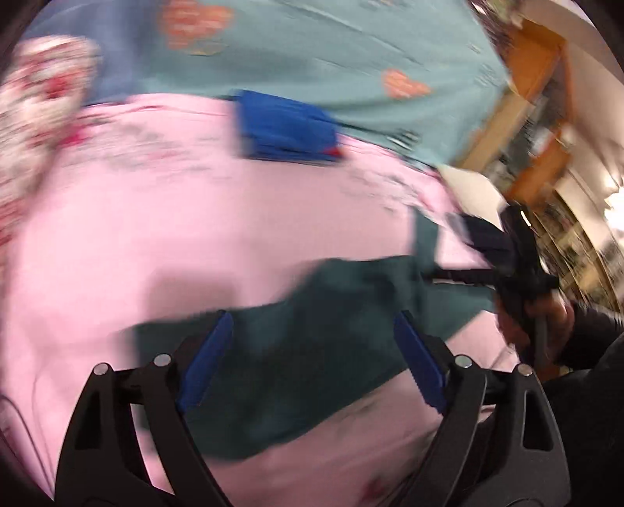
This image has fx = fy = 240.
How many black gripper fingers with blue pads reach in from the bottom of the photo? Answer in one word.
Two
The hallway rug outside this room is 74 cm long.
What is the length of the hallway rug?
74 cm
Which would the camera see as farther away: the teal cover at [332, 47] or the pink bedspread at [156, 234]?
The teal cover
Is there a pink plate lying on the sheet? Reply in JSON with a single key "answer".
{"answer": "no"}
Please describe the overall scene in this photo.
A pink sheet covers what looks like a bed, with a dark green garment spread on it and a folded blue cloth further back. A light teal cloth with orange patches lies beyond, and shelves are visible on the right. Two dark gripper fingers reach in from the bottom, and a hand holds another black device on the right.
